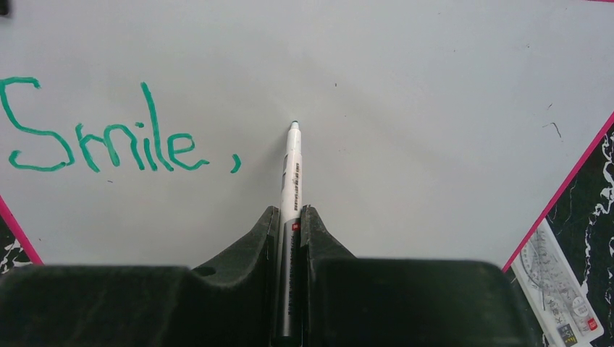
(1) Please verify whether the lens is less than 30 centimetres from the surface at (x=225, y=170). (yes/no)
Solution: yes
(2) Give the depth of the surface at (x=420, y=193) relative to the camera. Measure in cm.
Solution: 23.5 centimetres
(3) Figure out whether the surface at (x=19, y=230) or the surface at (x=111, y=22) is nearer the camera.
Solution: the surface at (x=111, y=22)
(4) Check: the surface at (x=591, y=55) nearer than 40 centimetres to camera? (yes/no)
Solution: yes
(5) Who is nearer to the camera, the surface at (x=317, y=101) or the surface at (x=432, y=155)?
Solution: the surface at (x=317, y=101)
(6) If you stretched a string from the surface at (x=317, y=101) straight to the surface at (x=111, y=22), how long would it be (cm)?
Solution: 10.7 centimetres
(7) Roughly how far is the surface at (x=225, y=170) from the surface at (x=420, y=193) in the actual scene (cm)?
Solution: 14.2 centimetres
